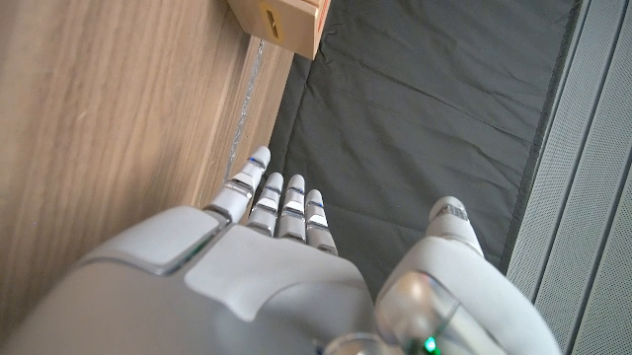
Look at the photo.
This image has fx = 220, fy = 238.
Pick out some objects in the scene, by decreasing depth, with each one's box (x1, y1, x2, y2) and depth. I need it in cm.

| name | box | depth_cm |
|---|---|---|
| grey perforated metal panel | [507, 0, 625, 300] | 131.6 |
| dark grey fabric sheet | [268, 0, 573, 295] | 65.2 |
| wooden box | [227, 0, 330, 59] | 20.6 |

